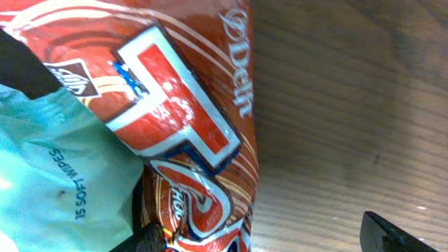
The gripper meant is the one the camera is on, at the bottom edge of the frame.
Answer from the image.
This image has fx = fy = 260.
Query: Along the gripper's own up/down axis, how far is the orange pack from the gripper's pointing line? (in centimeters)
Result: Up 6.4 centimetres
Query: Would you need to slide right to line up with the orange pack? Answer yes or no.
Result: No
